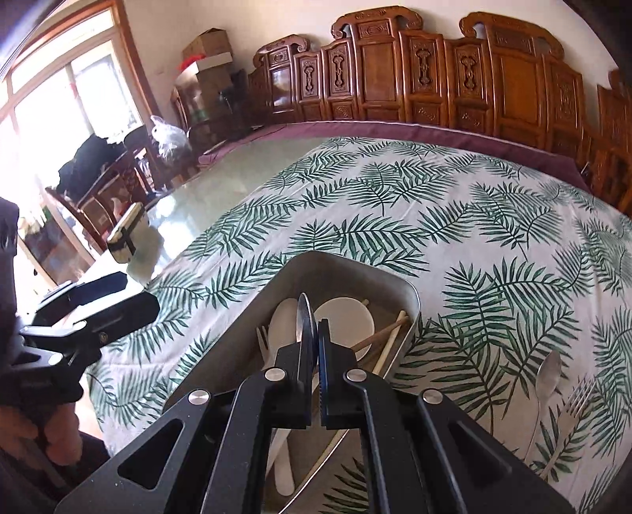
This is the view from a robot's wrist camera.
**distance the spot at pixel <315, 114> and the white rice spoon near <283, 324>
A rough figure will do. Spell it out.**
one hundred forty-seven centimetres

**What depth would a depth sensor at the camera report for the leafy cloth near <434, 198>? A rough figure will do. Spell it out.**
thirty-three centimetres

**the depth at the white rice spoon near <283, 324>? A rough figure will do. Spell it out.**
twenty-one centimetres

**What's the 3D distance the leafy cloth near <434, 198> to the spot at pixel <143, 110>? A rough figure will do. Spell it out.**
two hundred twenty-six centimetres

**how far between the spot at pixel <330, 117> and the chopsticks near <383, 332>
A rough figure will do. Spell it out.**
one hundred forty-one centimetres

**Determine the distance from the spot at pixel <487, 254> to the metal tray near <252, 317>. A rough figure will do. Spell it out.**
twenty-seven centimetres

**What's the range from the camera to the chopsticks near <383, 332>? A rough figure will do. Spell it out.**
nineteen centimetres

